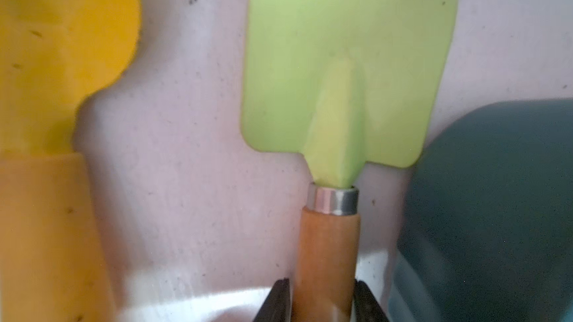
- Pushing the yellow shovel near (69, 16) rightward: does that bring it nearer the image centre?
- yes
- Suppose the image is mirrored top-to-bottom; is the yellow shovel then positioned higher in it than the wooden handle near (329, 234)?
- no
- Would shifting the wooden handle to the right, in the camera's view, reduce its clearance from the yellow shovel?
- no
